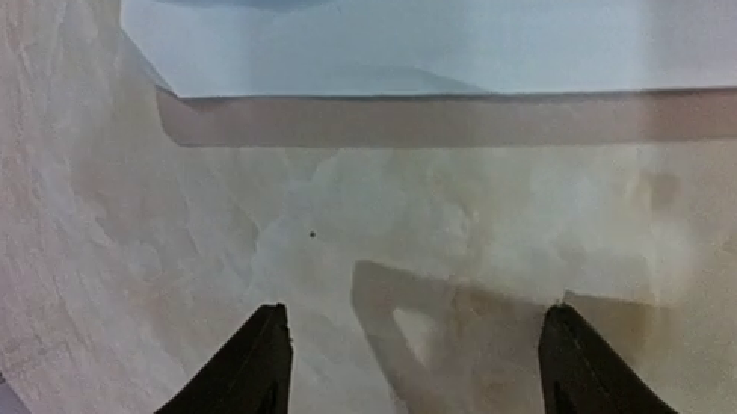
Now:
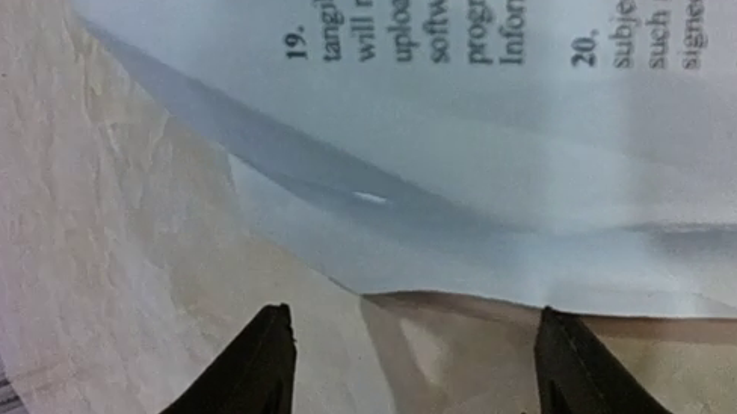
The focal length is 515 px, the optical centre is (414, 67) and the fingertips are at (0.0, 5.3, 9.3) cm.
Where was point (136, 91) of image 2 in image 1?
[39, 12]
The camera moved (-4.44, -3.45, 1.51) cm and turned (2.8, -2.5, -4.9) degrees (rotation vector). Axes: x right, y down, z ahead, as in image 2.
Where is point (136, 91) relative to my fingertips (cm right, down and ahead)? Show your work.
In image 1: (39, 12)
Lens distortion: too large to triangulate
Depth by eye ≈ 15.8 cm
Right of the camera ≈ -9.5 cm
Down from the camera ≈ 0.8 cm
From the fingertips = (right, down, depth) − fingertips = (-9.5, 0.8, 15.8) − (0.0, 5.3, 9.3) = (-9.5, -4.5, 6.5) cm
Would closing now pinch that exact spot? no
